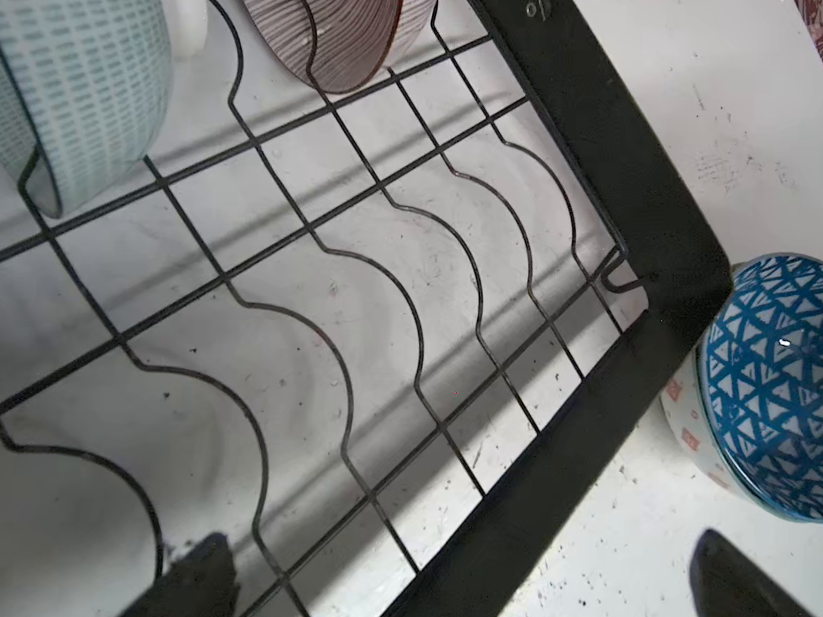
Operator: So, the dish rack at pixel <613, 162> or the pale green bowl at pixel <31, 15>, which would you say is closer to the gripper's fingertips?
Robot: The pale green bowl
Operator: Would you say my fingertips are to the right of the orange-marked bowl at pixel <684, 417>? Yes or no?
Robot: No
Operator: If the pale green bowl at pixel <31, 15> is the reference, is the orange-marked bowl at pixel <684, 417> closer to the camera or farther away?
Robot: Farther
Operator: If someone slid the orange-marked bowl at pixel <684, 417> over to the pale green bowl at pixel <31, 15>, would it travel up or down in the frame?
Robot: Up
